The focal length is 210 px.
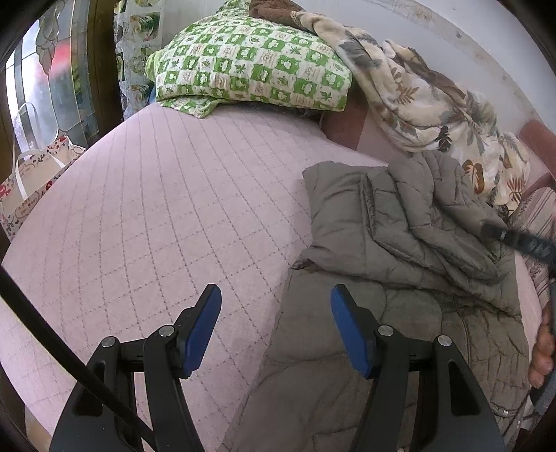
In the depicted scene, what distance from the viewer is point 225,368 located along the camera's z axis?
0.154 metres

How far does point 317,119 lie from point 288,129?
14.5 centimetres

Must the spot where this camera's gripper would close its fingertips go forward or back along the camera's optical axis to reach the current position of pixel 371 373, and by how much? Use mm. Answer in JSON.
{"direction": "back", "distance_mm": 72}

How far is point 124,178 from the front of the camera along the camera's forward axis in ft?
0.917

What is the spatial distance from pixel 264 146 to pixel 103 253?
0.327 meters

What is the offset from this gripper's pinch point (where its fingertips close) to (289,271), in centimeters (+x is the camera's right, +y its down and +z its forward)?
(1.4, 0.5, 9.2)

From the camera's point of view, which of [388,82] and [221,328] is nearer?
[221,328]

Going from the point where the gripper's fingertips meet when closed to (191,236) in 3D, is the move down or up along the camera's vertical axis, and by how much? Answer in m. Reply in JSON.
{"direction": "up", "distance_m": 0.030}

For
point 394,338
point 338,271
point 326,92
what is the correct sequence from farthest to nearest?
point 326,92 > point 338,271 > point 394,338

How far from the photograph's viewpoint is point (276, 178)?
0.333 m

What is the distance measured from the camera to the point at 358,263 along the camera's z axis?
0.652 ft

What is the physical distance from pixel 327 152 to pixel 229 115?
9.67 inches

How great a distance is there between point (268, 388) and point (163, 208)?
0.798 feet

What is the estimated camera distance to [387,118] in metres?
0.405

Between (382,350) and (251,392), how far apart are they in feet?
0.376

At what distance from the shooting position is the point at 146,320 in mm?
165

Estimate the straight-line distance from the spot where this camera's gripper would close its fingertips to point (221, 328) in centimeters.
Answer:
8.7

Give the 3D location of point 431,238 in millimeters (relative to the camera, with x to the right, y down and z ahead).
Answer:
(175, 6, 196)

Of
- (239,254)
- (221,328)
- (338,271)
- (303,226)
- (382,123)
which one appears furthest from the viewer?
(382,123)

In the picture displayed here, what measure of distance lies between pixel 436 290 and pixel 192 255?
306mm

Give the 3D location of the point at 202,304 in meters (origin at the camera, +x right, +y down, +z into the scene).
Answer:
(-0.034, 0.033, 0.091)

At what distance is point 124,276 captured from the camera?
18.6 cm

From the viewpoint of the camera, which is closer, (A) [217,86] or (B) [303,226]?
(B) [303,226]

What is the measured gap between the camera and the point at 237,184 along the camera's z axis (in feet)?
1.014

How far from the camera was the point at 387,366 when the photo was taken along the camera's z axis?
0.174ft

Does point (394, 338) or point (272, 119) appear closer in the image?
point (394, 338)

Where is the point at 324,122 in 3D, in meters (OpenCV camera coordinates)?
(0.127, -0.299, 0.514)
